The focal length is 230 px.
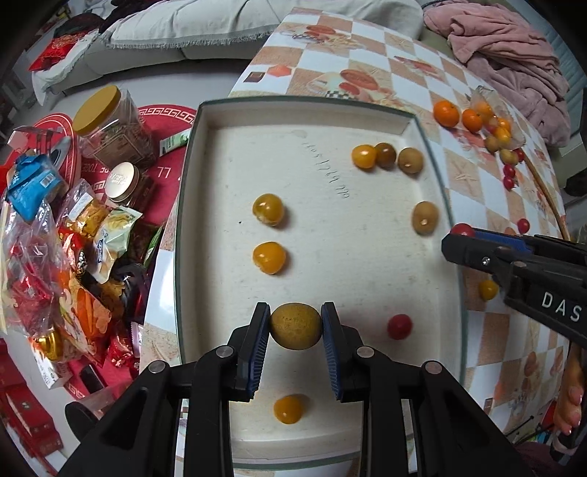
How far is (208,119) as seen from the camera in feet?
0.563

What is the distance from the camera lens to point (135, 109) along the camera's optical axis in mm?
295

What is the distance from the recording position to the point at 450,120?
20.8 centimetres

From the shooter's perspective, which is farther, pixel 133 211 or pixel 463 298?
pixel 133 211

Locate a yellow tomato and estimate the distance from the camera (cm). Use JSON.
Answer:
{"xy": [364, 156], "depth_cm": 17.4}

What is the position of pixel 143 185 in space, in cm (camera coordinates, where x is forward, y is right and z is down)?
(33.3, -27.7, -11.9)

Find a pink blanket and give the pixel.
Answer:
(506, 48)

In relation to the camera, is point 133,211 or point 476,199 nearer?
point 476,199

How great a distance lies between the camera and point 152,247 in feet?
1.005

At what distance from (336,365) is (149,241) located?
357 millimetres

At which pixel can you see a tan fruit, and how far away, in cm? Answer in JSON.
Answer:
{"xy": [410, 160], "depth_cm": 17.8}

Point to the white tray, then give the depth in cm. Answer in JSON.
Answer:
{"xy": [330, 121], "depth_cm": 19.5}

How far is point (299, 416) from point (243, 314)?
8.6cm

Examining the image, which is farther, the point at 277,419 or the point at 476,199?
the point at 476,199

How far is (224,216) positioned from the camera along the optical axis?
0.557 feet

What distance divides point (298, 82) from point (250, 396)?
0.291 meters

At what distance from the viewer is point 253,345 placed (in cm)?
8.1

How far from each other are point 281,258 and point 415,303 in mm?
120

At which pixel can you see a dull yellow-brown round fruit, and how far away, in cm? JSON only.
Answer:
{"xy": [295, 326], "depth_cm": 10.6}

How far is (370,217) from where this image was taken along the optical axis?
0.181 m

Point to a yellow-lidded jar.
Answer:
(110, 128)

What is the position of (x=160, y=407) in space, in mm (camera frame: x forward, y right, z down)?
(46, -39, 46)

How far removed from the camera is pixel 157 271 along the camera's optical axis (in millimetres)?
161
